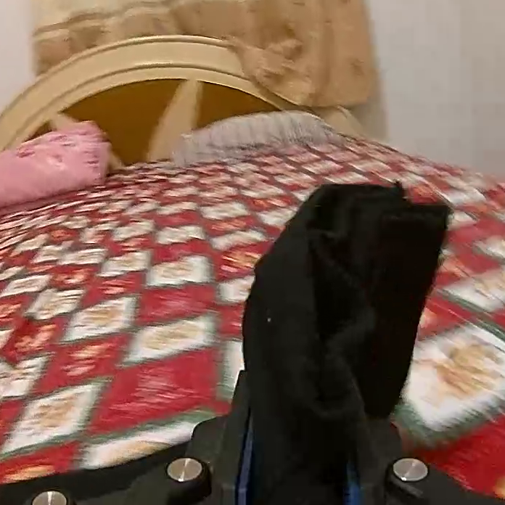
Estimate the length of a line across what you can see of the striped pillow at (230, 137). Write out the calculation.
True span ≈ 54.7 cm
Endpoints: (176, 147), (325, 122)
Apparent span = √((325 − 176)² + (147 − 122)²) = 151 px
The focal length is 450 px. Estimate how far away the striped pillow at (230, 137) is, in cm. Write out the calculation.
Distance from the camera = focal length × true span ÷ apparent span = 450 × 54.7 ÷ 151 = 163.0 cm
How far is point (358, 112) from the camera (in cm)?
185.4
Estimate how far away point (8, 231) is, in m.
1.09
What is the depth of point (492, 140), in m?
1.76
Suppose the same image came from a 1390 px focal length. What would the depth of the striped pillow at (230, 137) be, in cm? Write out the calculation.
Distance from the camera = focal length × true span ÷ apparent span = 1390 × 54.7 ÷ 151 = 503.5 cm
